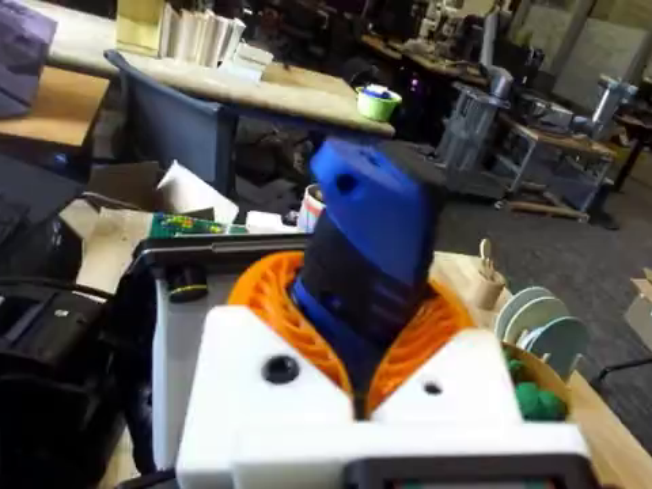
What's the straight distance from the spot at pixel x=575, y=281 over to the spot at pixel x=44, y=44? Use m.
3.38m
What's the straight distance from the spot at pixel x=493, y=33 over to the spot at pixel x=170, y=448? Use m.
4.25m
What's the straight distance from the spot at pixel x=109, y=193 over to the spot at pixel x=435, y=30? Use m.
3.80m
